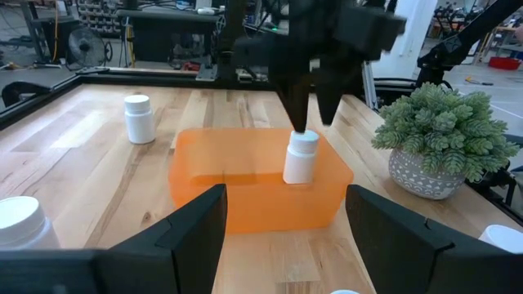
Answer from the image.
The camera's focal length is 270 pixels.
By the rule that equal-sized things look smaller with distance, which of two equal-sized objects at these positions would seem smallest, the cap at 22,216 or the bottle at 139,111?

the bottle

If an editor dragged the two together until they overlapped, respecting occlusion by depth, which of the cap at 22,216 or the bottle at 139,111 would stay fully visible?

the cap

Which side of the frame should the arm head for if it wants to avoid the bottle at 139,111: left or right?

right

